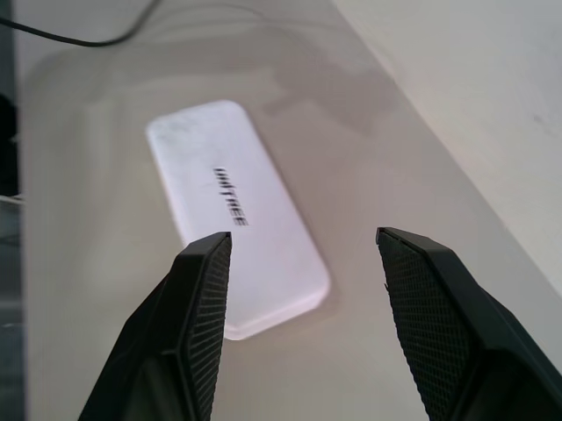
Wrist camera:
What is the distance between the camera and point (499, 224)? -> Point (499, 224) sits about 29.3 centimeters away.
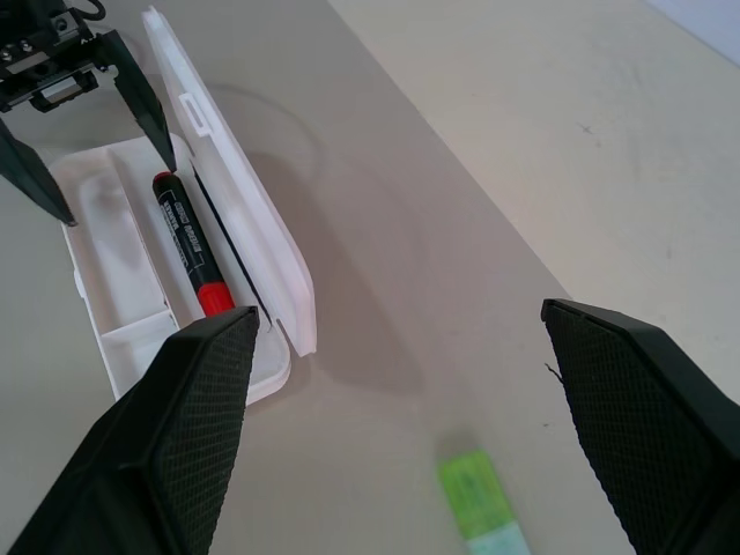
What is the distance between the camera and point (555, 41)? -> Point (555, 41) sits about 45.6 centimeters away.
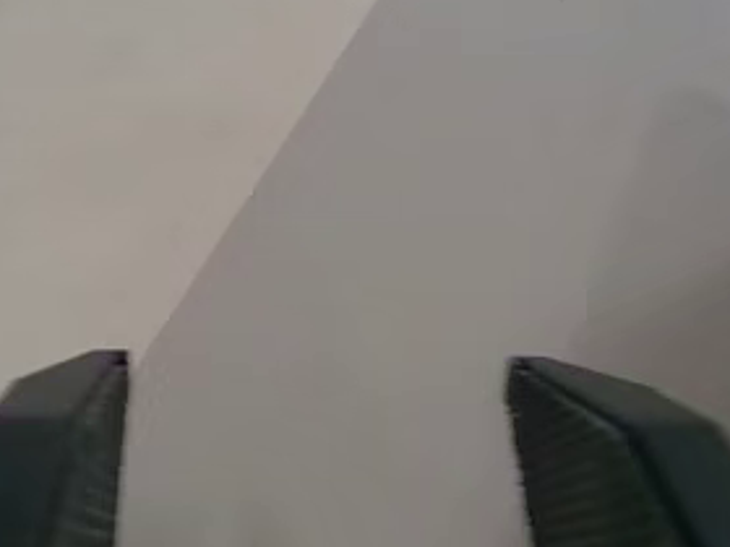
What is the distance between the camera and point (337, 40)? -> Point (337, 40) sits about 39.8 centimeters away.
